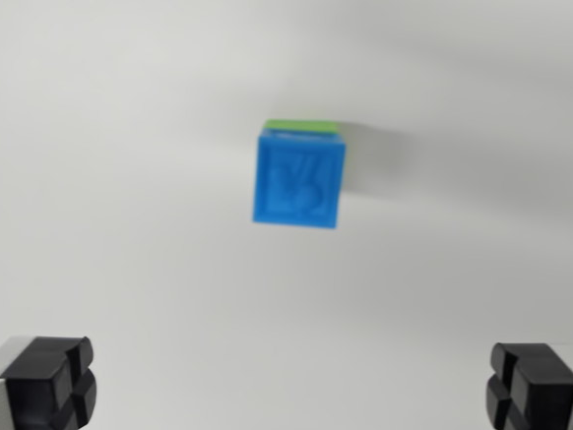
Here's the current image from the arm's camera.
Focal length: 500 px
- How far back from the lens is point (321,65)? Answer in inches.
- Its depth is about 15.3 in.
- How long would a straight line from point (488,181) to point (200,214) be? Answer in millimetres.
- Close to 241 mm.
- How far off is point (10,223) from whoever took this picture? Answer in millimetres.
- It's about 432 mm away.
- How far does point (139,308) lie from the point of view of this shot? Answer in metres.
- 0.449 m from the camera.
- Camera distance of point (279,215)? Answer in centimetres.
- The depth is 31.2 cm.
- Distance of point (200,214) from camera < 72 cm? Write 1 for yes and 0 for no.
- 1
